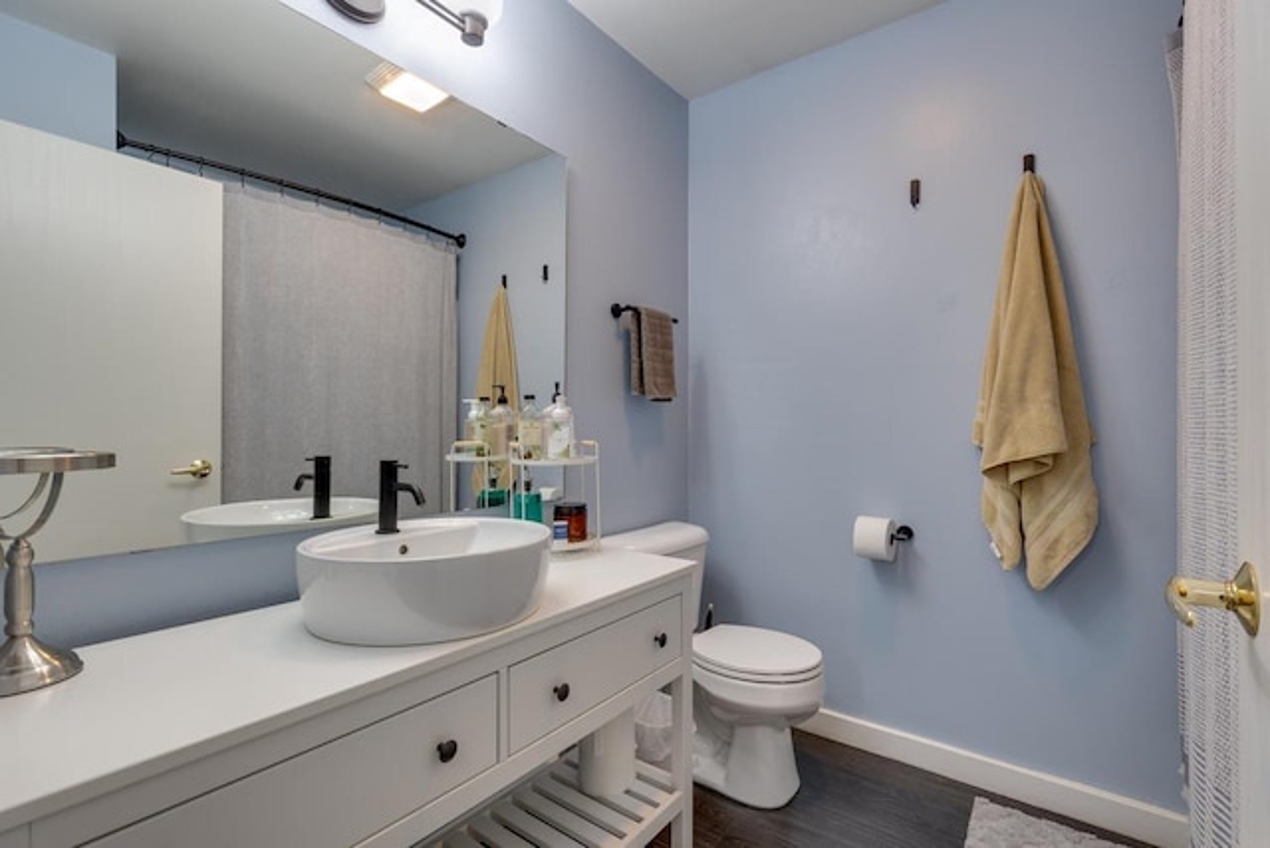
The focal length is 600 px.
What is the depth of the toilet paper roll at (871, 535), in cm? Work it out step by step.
Edges: (874, 516), (874, 560)
Actual size ≈ 14.8 cm
Size in the image = 560 - 516 = 44 px
Distance = focal length · actual size / size in the image = 600 · 14.8 / 44 = 201.8 cm
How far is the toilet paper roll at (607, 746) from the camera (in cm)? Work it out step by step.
Edges: (615, 716), (615, 795)
Actual size ≈ 19.9 cm
Size in the image = 795 - 716 = 79 px
Distance = focal length · actual size / size in the image = 600 · 19.9 / 79 = 151.1 cm
